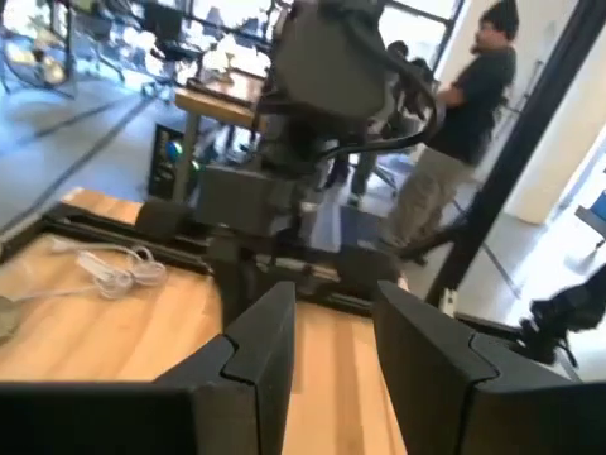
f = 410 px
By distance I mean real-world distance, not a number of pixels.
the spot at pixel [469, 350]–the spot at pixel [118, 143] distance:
3.7 m
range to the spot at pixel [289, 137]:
0.3 m
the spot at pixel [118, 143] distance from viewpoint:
3.4 m
